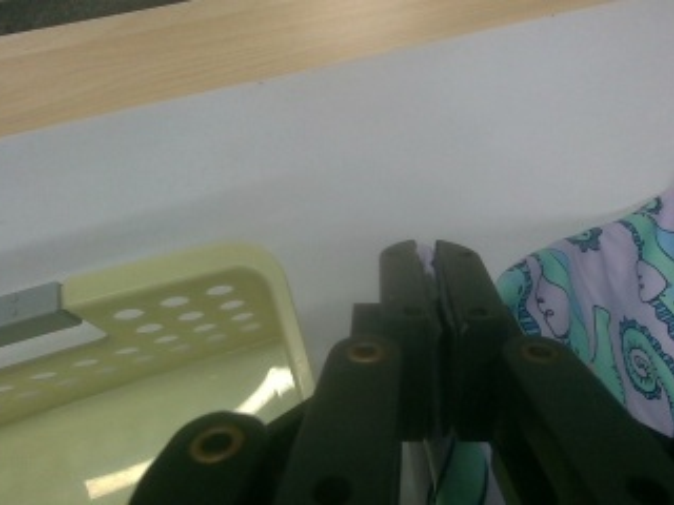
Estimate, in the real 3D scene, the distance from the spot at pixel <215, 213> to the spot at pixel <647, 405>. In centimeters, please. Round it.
23 centimeters.
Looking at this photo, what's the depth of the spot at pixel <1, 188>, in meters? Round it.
0.25 meters.
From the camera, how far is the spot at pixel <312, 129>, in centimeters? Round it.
26 centimeters.
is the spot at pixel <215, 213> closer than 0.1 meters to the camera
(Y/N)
N.
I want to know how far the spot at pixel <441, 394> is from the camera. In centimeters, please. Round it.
9 centimeters.
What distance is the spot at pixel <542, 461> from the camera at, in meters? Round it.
0.06 meters.
